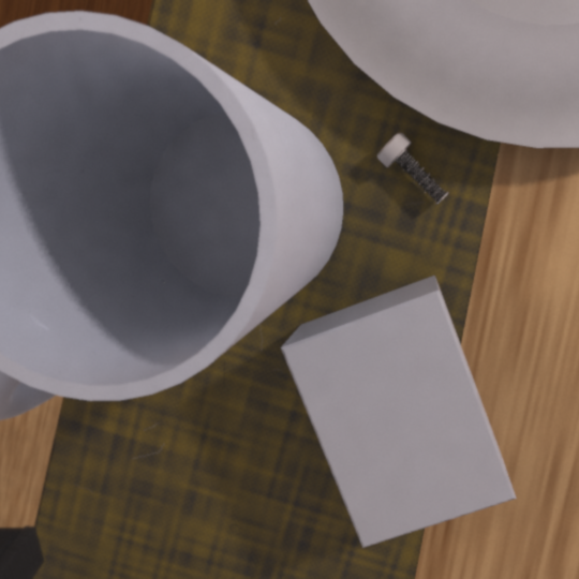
how far forward must the claw go to be level with the bolt Looks like 13.2 centimetres.
In gripper coordinates, how is the mug offset from the fingertips? That's 8.5 centimetres to the left, 1.9 centimetres up and 12.6 centimetres forward.
Horizontal and vertical move so the jaws point at the bolt? You'd go 0.5 centimetres to the right and 3.3 centimetres up.
What's the lateral misalignment of the box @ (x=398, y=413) relative to the jaws? Maybe 0.2 centimetres to the right.
